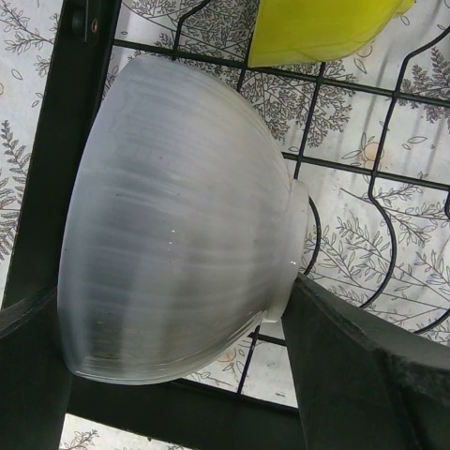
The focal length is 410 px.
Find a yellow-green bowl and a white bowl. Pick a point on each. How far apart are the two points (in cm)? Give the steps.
Yellow-green bowl: at (307, 30), depth ≈ 13.2 cm
White bowl: at (187, 229), depth ≈ 10.4 cm
Difference across the image ≈ 7.6 cm
Depth difference = 13.2 - 10.4 = 2.8 cm
Distance = √(difference across the image² + depth difference²) = √(7.6² + 2.8²) = 8.1 cm
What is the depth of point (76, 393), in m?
0.174
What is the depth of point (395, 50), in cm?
20.5
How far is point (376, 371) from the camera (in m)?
0.073
